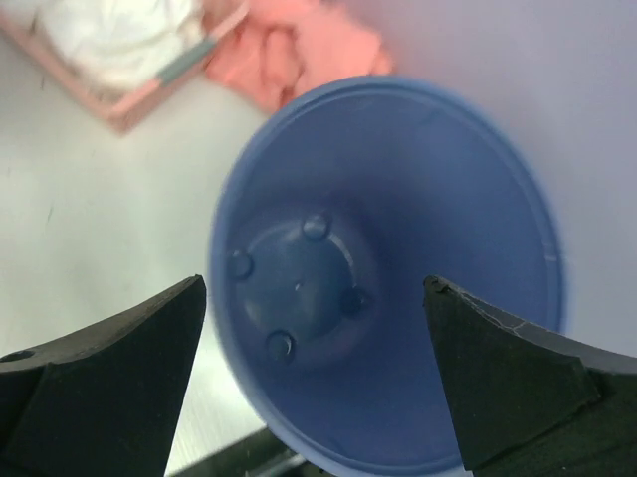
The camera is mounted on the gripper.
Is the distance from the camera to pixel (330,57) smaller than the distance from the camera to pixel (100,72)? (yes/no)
No

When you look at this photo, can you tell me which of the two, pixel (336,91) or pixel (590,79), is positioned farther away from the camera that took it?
pixel (590,79)

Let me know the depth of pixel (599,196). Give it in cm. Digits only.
32.1

